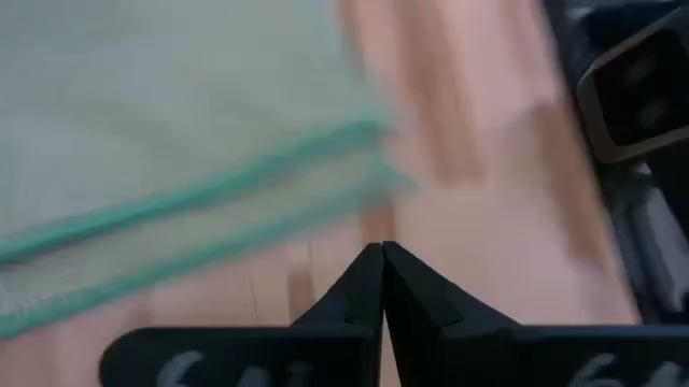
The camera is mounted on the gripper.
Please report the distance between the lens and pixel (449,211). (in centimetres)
13.9 centimetres
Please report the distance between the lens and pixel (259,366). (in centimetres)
3.6 centimetres
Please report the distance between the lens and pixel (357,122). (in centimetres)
14.1 centimetres
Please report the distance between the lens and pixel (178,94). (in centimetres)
12.9 centimetres
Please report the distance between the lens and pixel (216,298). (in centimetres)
11.3 centimetres
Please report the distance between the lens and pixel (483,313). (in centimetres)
6.2 centimetres
